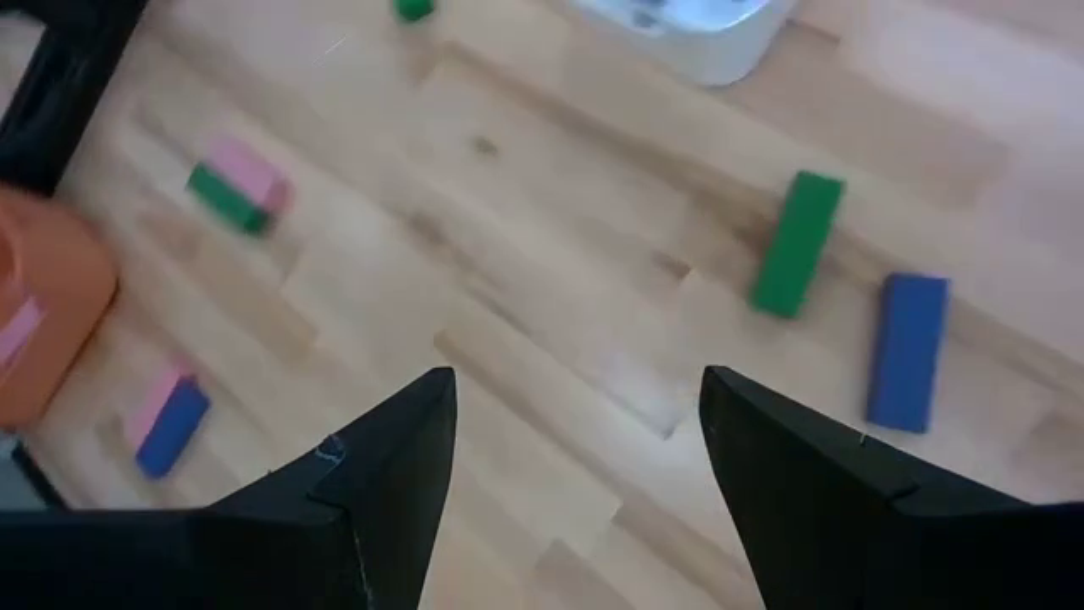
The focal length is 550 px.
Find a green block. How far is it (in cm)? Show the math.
Location: (796, 243)
Endpoints: (772, 313), (822, 175)
Size in pixels = √((822 - 772)² + (313 - 175)²) = 147 px
Real size ≈ 7.4 cm
Depth = focal length × real size / size in pixels = 550 × 7.4 / 147 = 27.7 cm
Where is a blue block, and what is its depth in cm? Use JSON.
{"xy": [908, 353], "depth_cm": 25.9}
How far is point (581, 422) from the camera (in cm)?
32.6
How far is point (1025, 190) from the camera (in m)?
0.260
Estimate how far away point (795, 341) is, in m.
0.289
